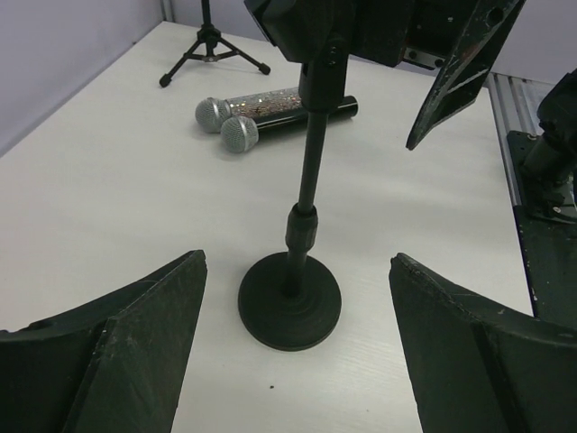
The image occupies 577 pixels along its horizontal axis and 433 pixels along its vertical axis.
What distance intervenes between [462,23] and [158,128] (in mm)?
444

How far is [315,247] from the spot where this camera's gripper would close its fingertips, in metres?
0.277

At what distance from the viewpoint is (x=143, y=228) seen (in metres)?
0.421

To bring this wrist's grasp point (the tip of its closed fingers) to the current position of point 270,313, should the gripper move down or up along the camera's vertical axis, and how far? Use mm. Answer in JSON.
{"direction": "down", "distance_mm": 77}

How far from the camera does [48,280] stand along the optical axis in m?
0.369

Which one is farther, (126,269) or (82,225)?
(82,225)

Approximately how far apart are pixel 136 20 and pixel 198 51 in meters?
0.177

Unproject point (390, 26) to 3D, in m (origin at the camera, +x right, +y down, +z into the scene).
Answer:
(0.068, -0.133, 0.244)

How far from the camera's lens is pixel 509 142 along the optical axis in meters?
0.586

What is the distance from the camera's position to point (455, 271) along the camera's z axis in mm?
420

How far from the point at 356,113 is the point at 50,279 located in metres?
0.481

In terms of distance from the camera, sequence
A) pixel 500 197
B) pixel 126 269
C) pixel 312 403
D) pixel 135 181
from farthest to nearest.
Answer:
pixel 500 197, pixel 135 181, pixel 126 269, pixel 312 403

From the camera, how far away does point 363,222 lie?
45.6cm

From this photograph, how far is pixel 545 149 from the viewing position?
0.494 metres

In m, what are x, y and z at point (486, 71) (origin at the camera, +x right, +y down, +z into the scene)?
(0.125, -0.094, 0.226)

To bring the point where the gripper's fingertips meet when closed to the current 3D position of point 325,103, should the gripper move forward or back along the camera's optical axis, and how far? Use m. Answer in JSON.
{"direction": "forward", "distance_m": 0.049}

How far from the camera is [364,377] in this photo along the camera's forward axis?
33.5cm

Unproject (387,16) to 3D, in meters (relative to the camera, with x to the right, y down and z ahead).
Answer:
(0.065, -0.138, 0.241)

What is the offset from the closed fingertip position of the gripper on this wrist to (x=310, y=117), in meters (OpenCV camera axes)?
(0.009, -0.078, 0.059)

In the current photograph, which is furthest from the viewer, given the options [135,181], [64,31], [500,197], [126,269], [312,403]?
[64,31]

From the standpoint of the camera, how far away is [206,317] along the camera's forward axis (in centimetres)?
35.9

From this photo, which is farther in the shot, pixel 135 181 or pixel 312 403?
pixel 135 181

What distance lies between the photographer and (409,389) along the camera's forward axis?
33.2 centimetres

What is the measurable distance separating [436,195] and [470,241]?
82 millimetres

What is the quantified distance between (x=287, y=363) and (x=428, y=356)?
259 millimetres

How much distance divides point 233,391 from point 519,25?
801 millimetres

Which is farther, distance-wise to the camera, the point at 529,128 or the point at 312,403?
the point at 529,128
